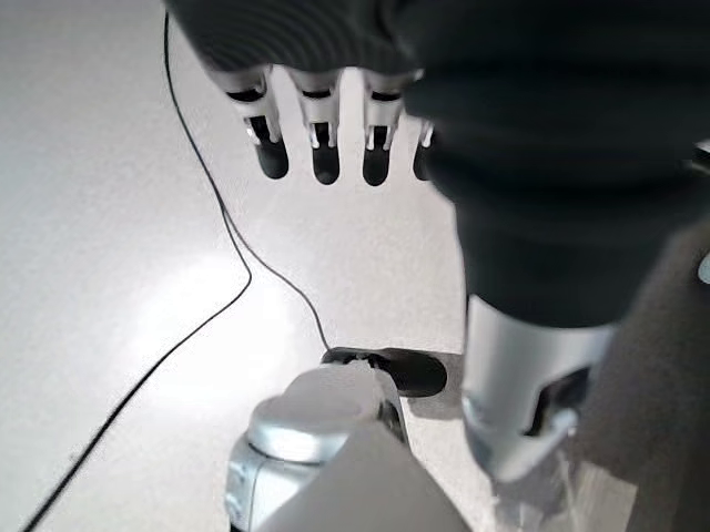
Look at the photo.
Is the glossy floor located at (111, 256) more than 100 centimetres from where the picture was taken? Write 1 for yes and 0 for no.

0

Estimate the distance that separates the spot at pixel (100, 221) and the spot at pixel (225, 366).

Approximately 38.7 centimetres

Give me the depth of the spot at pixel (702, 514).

Approximately 51.3 centimetres

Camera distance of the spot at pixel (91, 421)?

Approximately 58.8 centimetres

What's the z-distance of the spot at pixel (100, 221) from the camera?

Approximately 67.0 centimetres

